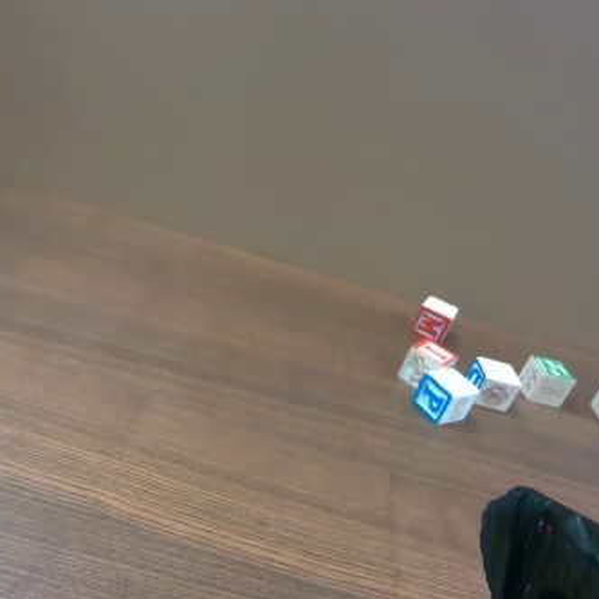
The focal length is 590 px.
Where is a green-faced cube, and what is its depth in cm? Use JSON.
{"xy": [547, 379], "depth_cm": 49.6}
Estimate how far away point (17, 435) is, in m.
0.334
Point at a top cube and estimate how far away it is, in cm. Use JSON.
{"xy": [439, 313], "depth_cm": 54.7}
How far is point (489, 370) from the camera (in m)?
0.472
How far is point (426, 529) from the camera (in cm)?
34.7
